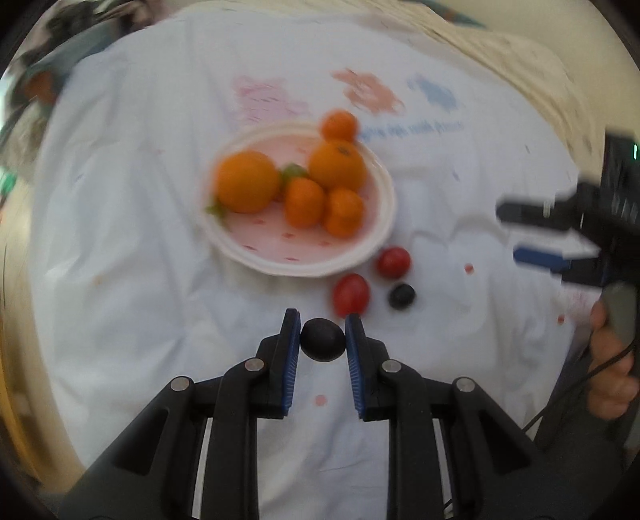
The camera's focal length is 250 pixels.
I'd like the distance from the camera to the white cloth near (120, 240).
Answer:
Roughly 17.7 cm.
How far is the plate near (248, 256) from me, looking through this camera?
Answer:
About 19.6 cm from the camera.
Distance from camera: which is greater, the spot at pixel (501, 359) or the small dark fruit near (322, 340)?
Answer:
The spot at pixel (501, 359) is deeper.
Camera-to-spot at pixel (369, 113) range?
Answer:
The camera is 31.6 cm from the spot at pixel (369, 113).
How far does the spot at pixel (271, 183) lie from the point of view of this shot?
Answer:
Its depth is about 21.0 cm.
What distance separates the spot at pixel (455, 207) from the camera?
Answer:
Somewhere near 26.7 cm.
